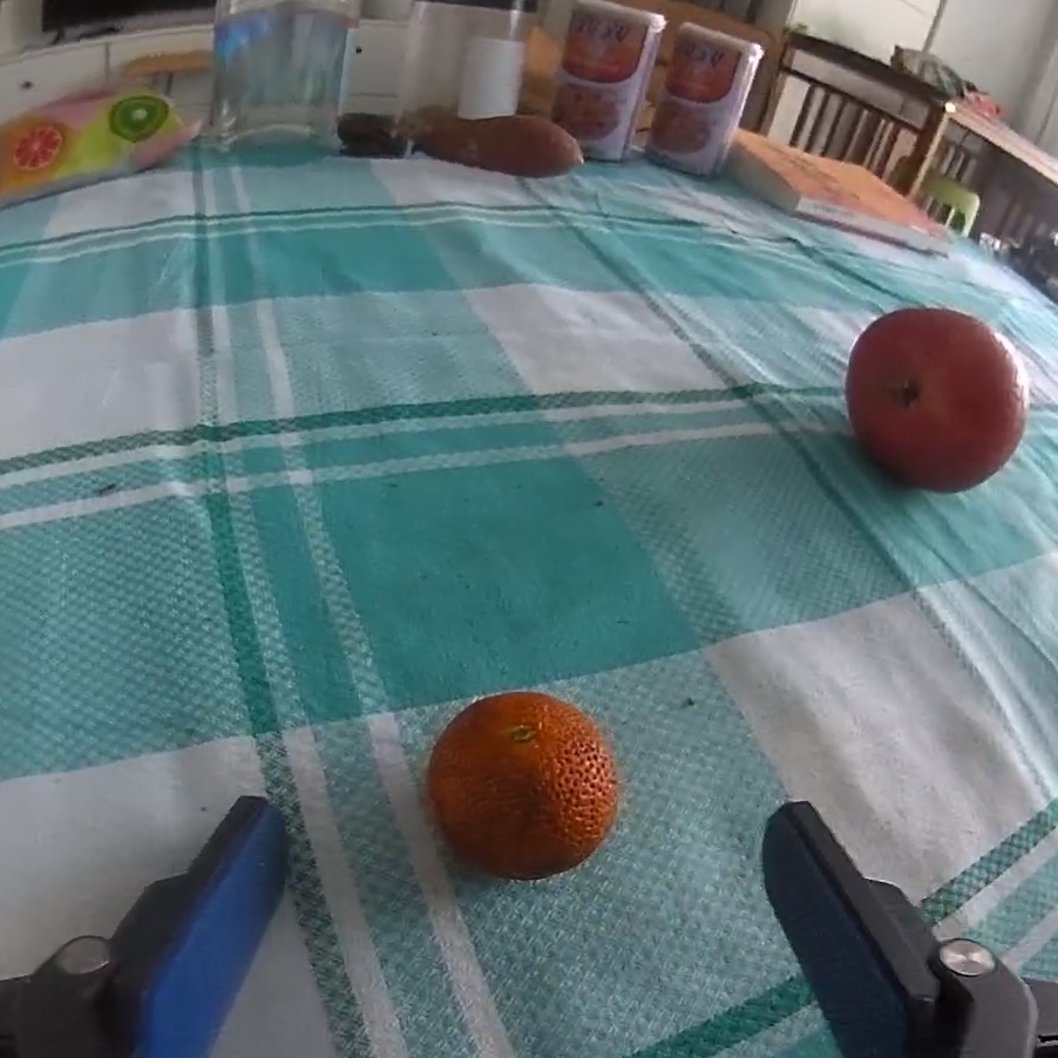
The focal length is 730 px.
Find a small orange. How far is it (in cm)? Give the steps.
Position in the image: (520, 778)
Opposite edges: (502, 693), (543, 877)
Size in pixels = sqrt((543 - 502)^2 + (877 - 693)^2) = 189 px
Actual size ≈ 3.1 cm
Depth = focal length * actual size / size in pixels = 730 * 3.1 / 189 = 12.0 cm
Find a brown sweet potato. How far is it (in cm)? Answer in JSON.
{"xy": [520, 142], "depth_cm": 35.3}
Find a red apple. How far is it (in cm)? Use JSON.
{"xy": [930, 386], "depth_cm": 20.3}
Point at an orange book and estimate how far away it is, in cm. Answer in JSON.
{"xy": [807, 184], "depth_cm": 45.8}
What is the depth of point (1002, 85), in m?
1.995
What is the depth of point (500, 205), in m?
0.333
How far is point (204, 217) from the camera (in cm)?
27.7
